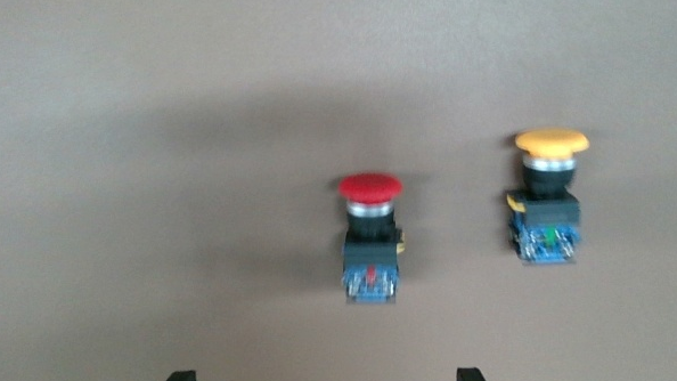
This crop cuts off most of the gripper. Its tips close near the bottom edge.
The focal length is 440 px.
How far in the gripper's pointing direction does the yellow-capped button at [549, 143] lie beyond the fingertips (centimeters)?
9.3 cm.
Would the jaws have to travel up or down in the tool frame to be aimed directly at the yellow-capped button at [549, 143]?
Up.
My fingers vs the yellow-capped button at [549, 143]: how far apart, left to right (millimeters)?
121 mm right.
